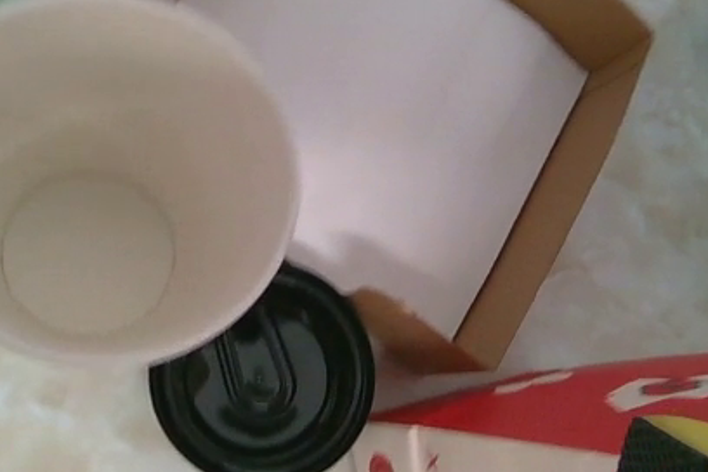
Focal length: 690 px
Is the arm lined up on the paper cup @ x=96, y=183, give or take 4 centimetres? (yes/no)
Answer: no
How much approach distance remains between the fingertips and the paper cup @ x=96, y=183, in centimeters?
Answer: approximately 16.2 centimetres
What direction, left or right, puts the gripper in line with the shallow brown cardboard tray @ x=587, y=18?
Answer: right
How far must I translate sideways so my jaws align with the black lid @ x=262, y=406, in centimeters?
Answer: left: 0.9 centimetres
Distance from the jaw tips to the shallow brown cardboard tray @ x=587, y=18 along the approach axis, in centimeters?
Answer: approximately 30.5 centimetres
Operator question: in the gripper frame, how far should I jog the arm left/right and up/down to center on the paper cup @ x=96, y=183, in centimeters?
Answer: left: 7.1 centimetres / down: 3.6 centimetres
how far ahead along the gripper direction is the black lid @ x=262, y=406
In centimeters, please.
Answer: approximately 14.4 centimetres
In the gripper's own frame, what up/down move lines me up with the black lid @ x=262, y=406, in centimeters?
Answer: down: 12.8 centimetres
